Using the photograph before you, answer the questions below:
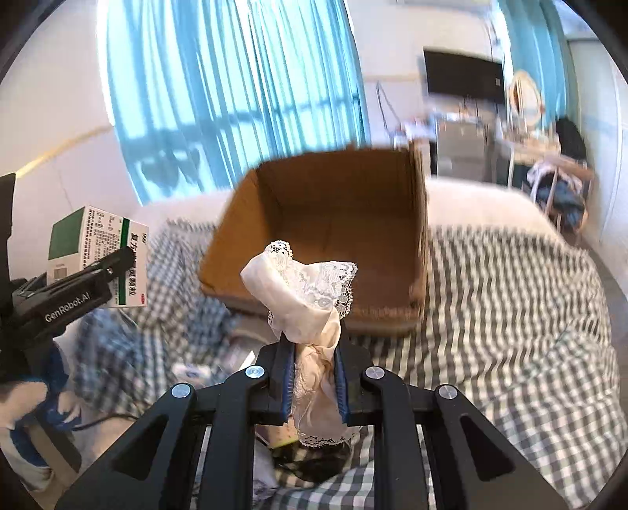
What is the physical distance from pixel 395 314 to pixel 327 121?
2.166 metres

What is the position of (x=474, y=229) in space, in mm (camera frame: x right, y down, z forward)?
(272, -58, 343)

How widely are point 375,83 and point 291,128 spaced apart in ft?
2.971

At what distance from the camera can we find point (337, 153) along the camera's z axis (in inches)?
13.21

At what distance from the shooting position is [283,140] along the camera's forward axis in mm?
2128

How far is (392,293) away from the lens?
13.26 inches

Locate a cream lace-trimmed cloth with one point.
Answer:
(306, 290)

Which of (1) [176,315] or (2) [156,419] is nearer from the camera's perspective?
(2) [156,419]

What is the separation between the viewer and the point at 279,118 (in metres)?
1.995

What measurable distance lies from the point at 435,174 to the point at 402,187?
1492 mm

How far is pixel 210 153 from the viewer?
130.6cm

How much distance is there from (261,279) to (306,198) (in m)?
0.372

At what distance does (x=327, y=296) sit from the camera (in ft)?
0.327

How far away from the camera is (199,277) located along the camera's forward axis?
1.001ft

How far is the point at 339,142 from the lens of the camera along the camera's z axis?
80.01 inches

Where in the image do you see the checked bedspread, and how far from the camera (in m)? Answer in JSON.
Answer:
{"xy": [510, 314], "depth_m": 0.254}

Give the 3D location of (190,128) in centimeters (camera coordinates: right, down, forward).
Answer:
(-71.0, -77.9, 110.5)

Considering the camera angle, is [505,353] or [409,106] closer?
[505,353]

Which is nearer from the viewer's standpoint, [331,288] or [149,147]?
[331,288]
